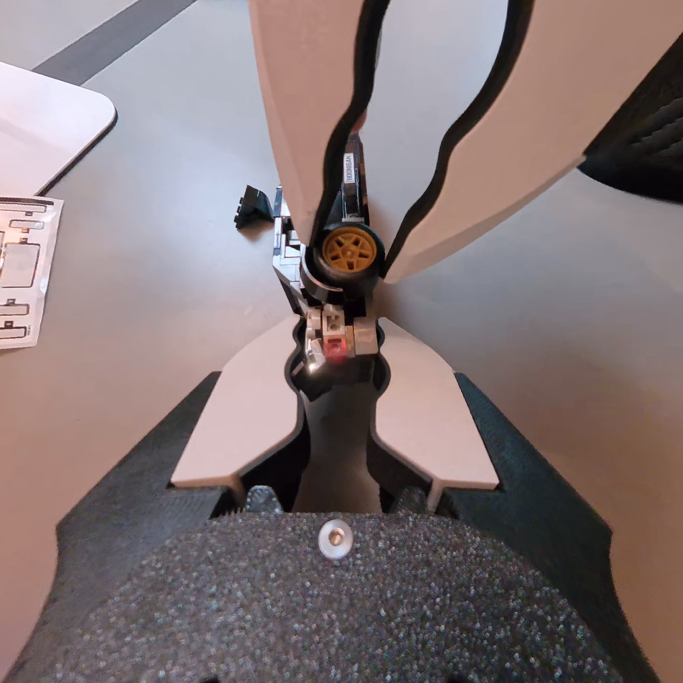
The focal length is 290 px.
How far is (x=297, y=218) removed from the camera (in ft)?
0.281

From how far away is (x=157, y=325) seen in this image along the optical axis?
16.8 centimetres

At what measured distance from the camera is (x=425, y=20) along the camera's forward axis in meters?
0.302

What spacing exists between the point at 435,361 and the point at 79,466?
0.174 m

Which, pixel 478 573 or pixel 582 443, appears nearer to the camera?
pixel 478 573

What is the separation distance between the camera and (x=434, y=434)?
0.073 m

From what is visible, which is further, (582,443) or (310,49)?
(582,443)

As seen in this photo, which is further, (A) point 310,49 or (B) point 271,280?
(B) point 271,280

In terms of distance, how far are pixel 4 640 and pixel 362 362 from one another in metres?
0.183

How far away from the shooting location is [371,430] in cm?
7.3

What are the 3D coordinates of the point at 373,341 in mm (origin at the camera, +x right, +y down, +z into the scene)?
(12, 0, 103)

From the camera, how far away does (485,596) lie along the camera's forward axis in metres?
0.043

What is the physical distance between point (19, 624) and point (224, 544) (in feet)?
0.513

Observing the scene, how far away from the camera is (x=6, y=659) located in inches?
4.48

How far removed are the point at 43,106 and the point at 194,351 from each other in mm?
247

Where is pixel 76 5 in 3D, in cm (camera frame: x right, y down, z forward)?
(-26.0, -33.0, 28.1)

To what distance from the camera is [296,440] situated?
0.232 feet

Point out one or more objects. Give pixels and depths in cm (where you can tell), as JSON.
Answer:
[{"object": "loose black brick", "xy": [255, 212], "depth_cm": 19.1}, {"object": "black mesh chair", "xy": [650, 122]}, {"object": "white board", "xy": [48, 111], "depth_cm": 22.2}, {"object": "sticker sheet", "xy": [22, 273], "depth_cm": 17.0}, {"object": "gold-hubbed wheel", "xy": [349, 251], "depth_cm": 9.7}, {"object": "small black lego car", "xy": [353, 192], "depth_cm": 11.7}]
